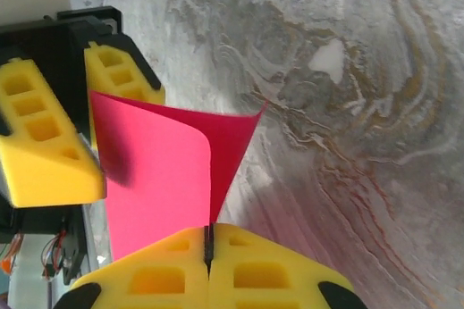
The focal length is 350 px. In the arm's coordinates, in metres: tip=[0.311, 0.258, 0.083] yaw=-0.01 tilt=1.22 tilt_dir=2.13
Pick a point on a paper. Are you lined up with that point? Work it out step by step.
Paper: at (171, 160)
Going straight down, the gripper lands at: (364, 252)
Error right in the image ≈ -0.008 m
Error up in the image ≈ 0.024 m
Image right, in the arm's axes = (cos(yaw), sin(yaw)) = (cos(-0.01), sin(-0.01)) = (1.000, -0.010)
Image up, in the arm's axes = (-sin(yaw), cos(yaw)) = (0.010, 1.000)
Move = error right · image right + error up · image up = -0.008 · (1.000, -0.010) + 0.024 · (0.010, 1.000) = (-0.008, 0.024) m
Goal = tip + move = (0.311, 0.258) + (-0.008, 0.024) = (0.303, 0.282) m
Length of the move = √((-0.008)² + 0.024²) = 0.025 m
Lined up (within 0.02 m)? 0.025 ≥ 0.02, so no
